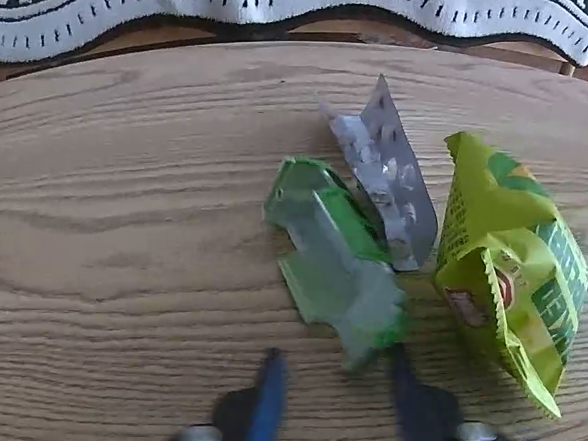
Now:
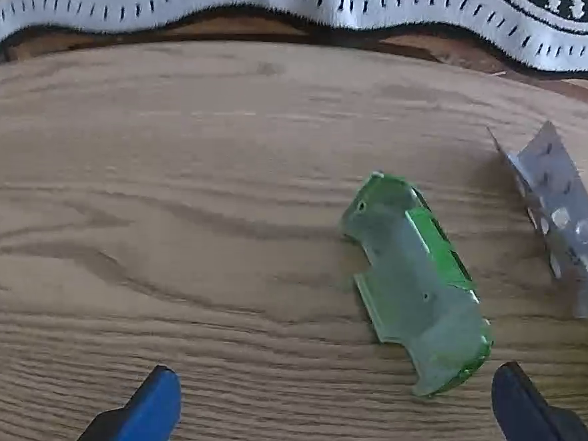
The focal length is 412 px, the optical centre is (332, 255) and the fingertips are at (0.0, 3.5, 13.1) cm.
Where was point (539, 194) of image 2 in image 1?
[372, 148]
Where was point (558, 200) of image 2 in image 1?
[389, 151]
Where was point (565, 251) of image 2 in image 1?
[395, 202]
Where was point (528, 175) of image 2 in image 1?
[365, 130]
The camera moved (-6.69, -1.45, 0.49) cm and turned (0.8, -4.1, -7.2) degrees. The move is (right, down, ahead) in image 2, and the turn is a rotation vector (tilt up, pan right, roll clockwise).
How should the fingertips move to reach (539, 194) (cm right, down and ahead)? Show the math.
Same point in image 1: (372, 148)
Lens distortion: too large to triangulate
Depth ≈ 17.8 cm
Right of the camera ≈ 9.9 cm
Down from the camera ≈ -2.9 cm
Offset = (right, down, depth) − fingertips = (9.9, -2.9, 17.8) − (0.0, 3.5, 13.1) = (9.9, -6.4, 4.7) cm
Is that point where the fingertips would close? no
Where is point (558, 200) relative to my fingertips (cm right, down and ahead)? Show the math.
Same point in image 1: (389, 151)
Lens distortion: too large to triangulate
Depth ≈ 16.7 cm
Right of the camera ≈ 10.3 cm
Down from the camera ≈ -2.5 cm
Offset = (right, down, depth) − fingertips = (10.3, -2.5, 16.7) − (0.0, 3.5, 13.1) = (10.3, -6.0, 3.6) cm
Is that point where the fingertips would close? no
